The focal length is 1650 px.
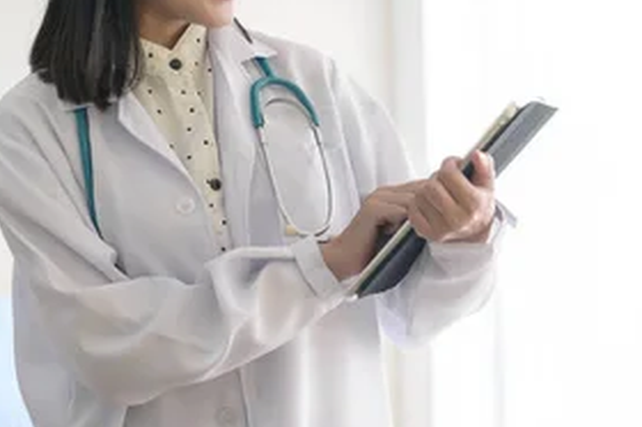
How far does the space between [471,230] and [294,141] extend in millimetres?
254

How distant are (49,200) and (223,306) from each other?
219mm

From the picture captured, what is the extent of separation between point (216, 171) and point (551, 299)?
7.09 feet

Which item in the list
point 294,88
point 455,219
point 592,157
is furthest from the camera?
point 592,157

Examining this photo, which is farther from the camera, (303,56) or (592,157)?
(592,157)

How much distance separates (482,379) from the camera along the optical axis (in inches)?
152

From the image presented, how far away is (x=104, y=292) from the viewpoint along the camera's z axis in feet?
4.75

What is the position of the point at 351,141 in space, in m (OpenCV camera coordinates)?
(0.03, -0.07, 1.63)

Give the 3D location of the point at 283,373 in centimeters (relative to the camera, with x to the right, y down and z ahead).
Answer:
(-3, 14, 150)

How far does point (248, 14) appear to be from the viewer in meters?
3.64

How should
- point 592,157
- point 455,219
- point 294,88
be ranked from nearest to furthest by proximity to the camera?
point 455,219
point 294,88
point 592,157

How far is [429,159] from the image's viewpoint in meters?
3.81

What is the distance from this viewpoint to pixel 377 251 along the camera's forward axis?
1419mm

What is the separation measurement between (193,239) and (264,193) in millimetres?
84

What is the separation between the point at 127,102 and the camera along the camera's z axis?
156 centimetres

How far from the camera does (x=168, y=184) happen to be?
60.4 inches

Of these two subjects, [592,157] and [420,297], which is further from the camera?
[592,157]

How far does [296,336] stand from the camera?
1.49 meters

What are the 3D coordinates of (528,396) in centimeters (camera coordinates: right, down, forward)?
(46, 41, 371)

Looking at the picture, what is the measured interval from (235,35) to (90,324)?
35 centimetres

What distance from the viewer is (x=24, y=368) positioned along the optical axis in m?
1.62

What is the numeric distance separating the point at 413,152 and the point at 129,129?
2.33 meters
